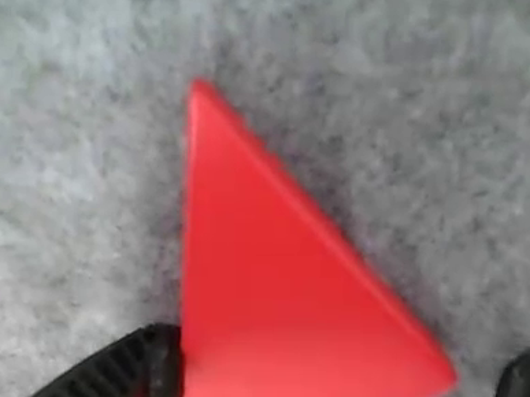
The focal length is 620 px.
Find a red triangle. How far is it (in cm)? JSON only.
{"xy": [308, 356], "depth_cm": 10.7}
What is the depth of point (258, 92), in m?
0.10
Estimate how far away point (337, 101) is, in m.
0.10
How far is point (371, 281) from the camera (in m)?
0.10
